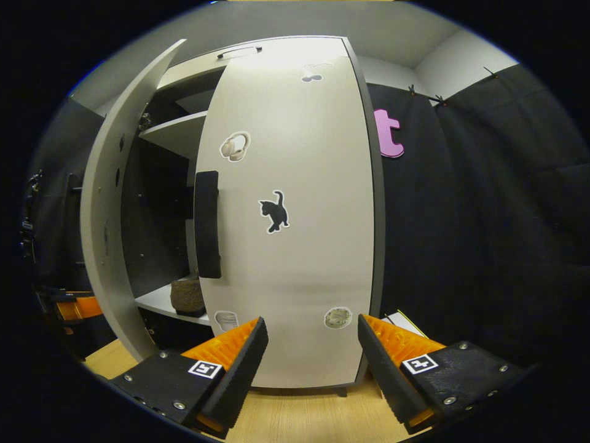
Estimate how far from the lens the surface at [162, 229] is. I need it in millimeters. 494
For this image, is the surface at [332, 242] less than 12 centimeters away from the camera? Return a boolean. False
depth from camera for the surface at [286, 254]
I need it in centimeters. 24.9
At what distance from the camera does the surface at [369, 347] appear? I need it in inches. 4.0
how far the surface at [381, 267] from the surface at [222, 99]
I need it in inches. 15.4
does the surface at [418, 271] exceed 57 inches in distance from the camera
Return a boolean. False
